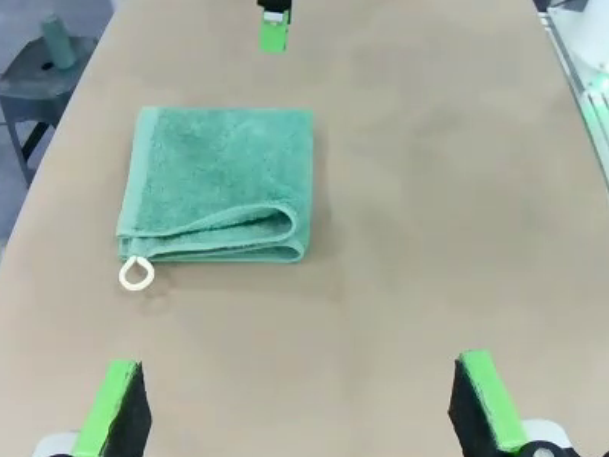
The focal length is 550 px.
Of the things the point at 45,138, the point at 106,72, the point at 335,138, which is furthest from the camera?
the point at 45,138

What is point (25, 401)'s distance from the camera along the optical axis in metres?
0.401

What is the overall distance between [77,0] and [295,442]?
8.235ft

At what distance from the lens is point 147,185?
0.512m

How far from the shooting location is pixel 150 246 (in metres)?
0.478

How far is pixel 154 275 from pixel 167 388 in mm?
105

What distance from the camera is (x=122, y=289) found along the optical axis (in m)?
0.463

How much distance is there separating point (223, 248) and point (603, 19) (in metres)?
0.734

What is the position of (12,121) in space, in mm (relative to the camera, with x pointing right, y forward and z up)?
(-827, 1404, 300)

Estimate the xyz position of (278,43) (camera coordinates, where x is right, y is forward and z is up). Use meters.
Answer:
(-0.022, 0.451, 0.156)

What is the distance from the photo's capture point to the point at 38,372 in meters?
0.417

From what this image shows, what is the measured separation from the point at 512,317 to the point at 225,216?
26.4cm

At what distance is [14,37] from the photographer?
7.073ft

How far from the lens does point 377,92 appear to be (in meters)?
0.601

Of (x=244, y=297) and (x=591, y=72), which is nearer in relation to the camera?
(x=244, y=297)

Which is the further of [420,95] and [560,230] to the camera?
[420,95]

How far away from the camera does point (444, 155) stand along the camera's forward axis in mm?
548

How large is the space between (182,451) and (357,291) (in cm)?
19.3

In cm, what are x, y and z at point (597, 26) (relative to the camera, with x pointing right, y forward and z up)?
(49.0, 79.3, 33.3)

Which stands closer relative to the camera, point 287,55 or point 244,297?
point 244,297

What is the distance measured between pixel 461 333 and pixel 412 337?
0.041 meters

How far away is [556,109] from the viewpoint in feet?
1.933

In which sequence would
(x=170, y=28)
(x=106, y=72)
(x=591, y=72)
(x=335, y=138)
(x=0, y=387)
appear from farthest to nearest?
(x=591, y=72)
(x=170, y=28)
(x=106, y=72)
(x=335, y=138)
(x=0, y=387)
